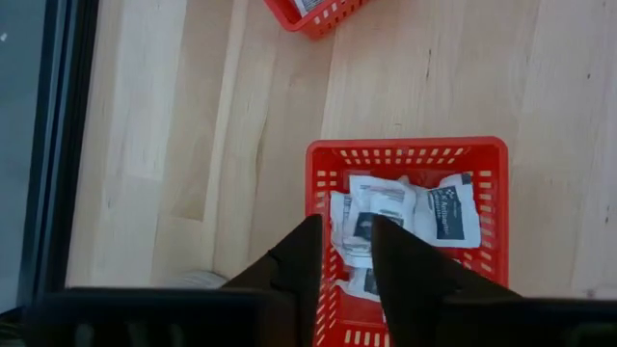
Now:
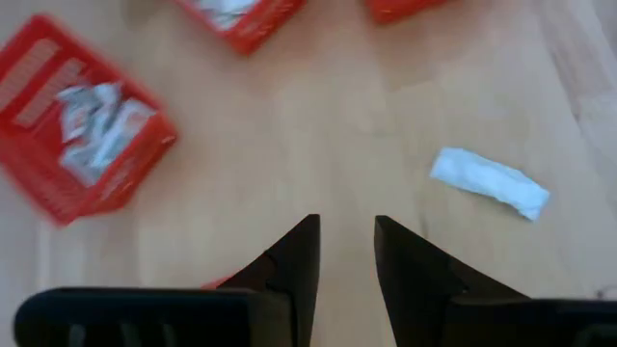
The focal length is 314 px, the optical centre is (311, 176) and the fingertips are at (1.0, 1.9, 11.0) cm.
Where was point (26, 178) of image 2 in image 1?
out of view
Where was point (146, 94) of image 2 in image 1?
out of view
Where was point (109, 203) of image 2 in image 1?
[318, 29]
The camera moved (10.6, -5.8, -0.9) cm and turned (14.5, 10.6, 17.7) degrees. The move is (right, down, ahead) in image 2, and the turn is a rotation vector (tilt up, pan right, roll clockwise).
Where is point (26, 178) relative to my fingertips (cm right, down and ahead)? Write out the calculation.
Match in image 1: out of view, so can't triangulate
Estimated depth: about 24.1 cm
Right of the camera: about -22.2 cm
Down from the camera: about 0.2 cm
Offset = (right, down, depth) - fingertips = (-22.2, 0.2, 24.1) - (1.0, 1.9, 11.0) = (-23.2, -1.7, 13.1) cm
Between the fingers? no
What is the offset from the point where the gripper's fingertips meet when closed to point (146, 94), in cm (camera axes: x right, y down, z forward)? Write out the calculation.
Match in image 1: out of view, so can't triangulate
Estimated depth: about 24.5 cm
Right of the camera = (x - centre x) * depth / focal length = (146 - 311) * 24.5 / 314 = -12.9 cm
Down from the camera = (y - centre y) * depth / focal length = (94 - 176) * 24.5 / 314 = -6.4 cm
Offset = (right, down, depth) - fingertips = (-12.9, -6.4, 24.5) - (1.0, 1.9, 11.0) = (-13.9, -8.3, 13.5) cm
Between the fingers? no
